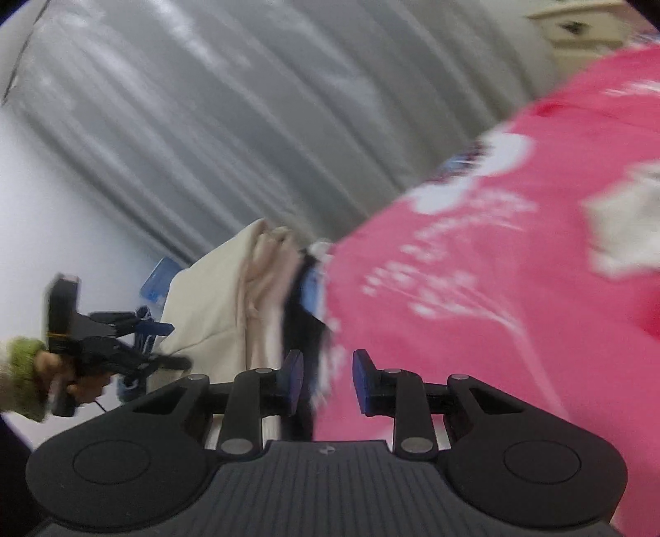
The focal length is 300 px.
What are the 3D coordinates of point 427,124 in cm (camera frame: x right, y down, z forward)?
(38.7, -62.5, 103.2)

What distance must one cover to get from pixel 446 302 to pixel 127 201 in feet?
5.613

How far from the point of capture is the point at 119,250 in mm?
1488

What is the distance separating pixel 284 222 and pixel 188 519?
139.7 centimetres

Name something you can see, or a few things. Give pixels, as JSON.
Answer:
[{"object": "green knitted cuff", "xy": [21, 364]}]

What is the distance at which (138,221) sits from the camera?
4.835ft

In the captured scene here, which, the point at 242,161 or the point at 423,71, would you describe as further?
the point at 242,161

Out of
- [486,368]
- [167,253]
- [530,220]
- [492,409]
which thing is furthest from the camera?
[167,253]

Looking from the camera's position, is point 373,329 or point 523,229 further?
point 373,329

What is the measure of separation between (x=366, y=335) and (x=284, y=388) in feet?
0.618

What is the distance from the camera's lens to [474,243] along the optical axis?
251 mm

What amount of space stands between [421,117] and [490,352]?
1.118 meters

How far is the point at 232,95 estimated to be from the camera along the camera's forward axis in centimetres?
102.2

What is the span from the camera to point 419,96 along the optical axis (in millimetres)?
972

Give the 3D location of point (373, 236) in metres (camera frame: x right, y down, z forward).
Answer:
(0.061, -0.064, 0.393)

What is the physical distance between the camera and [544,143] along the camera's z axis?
0.250 m

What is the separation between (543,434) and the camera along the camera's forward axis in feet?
0.166

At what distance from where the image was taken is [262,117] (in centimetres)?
106.8
